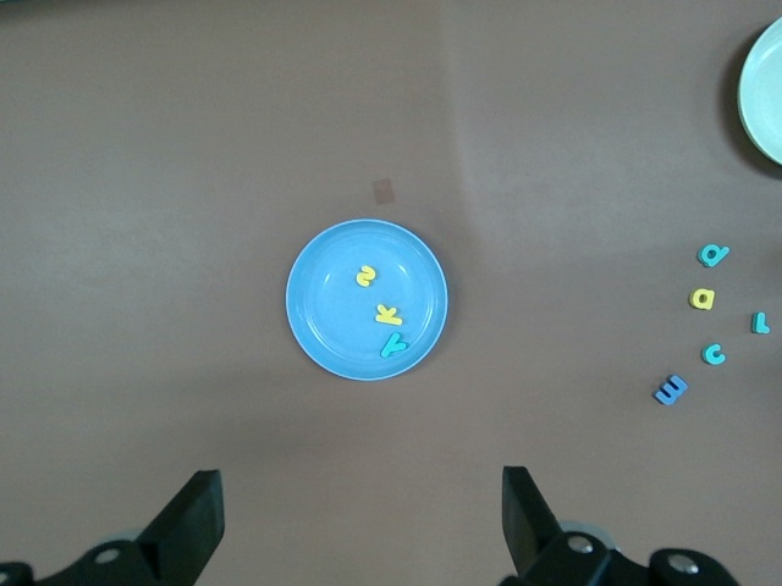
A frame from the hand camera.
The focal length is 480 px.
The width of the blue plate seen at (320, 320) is 20 cm.
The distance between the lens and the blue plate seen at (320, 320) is 60 cm.
